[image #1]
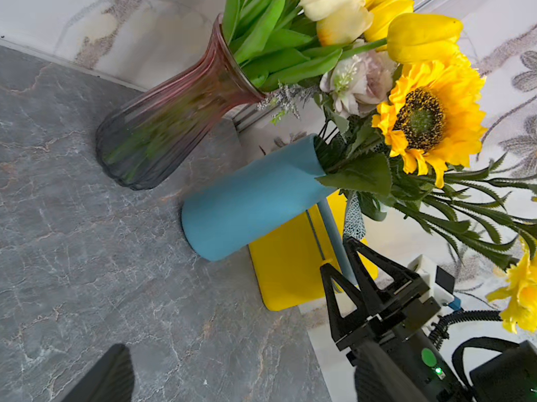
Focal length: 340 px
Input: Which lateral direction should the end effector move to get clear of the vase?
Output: right
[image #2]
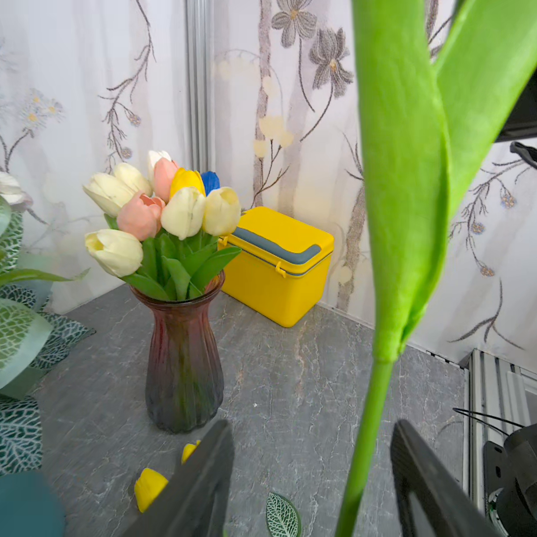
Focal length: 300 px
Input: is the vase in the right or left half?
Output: left
